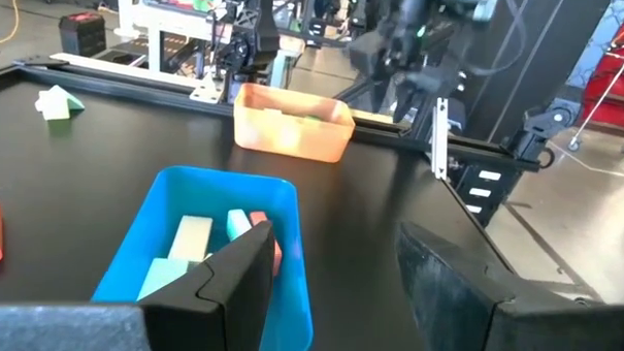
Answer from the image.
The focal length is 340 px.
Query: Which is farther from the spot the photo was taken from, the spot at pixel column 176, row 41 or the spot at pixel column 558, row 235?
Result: The spot at pixel column 558, row 235.
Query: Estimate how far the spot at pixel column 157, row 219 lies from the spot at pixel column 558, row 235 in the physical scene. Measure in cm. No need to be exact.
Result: Around 277 cm.
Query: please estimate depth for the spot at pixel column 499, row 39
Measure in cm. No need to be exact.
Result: Around 259 cm.
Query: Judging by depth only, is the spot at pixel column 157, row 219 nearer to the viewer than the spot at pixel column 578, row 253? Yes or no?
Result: Yes.
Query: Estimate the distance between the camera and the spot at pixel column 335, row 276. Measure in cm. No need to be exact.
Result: Around 33 cm.
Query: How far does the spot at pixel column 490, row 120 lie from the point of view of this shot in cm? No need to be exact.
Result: Around 279 cm.
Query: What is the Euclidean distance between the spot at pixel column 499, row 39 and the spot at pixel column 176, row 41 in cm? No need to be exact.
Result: Around 234 cm.
